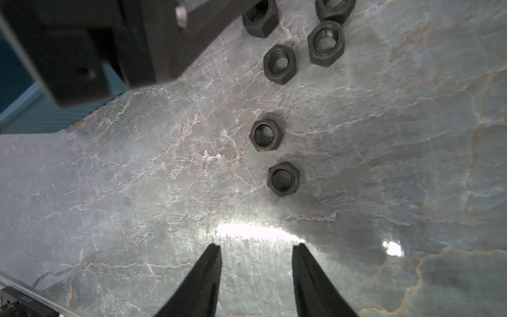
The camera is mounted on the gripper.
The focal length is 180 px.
<question>How far is the black nut located at [326, 37] from the tool's pointing line, up or down, in the wrist camera image, in mm?</question>
<answer>Moving 100mm up aligns it.</answer>
<question>How far is the shallow teal-blue plastic storage box located at [48, 116] from the tool's pointing line, up or down, in the wrist camera image, in mm?</question>
<answer>Moving 38mm up aligns it.</answer>
<question>right shift needed to reach the black nut located at [326, 37]?</question>
<answer>yep</answer>
<question>What is the remaining forward travel for the fingers to reach the black nut located at [326, 37], in mm?</question>
<answer>Approximately 72mm.</answer>
<question>sideways offset the shallow teal-blue plastic storage box located at [48, 116] vs gripper
Report lengths in mm.</question>
<answer>Around 221mm to the left.</answer>
